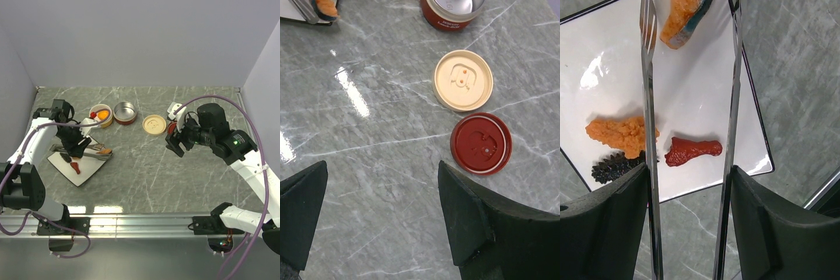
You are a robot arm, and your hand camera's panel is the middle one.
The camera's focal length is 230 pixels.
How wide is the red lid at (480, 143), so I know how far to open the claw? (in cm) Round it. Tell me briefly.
12 centimetres
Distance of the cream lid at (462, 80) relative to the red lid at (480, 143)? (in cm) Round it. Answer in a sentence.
They're about 13 centimetres apart.
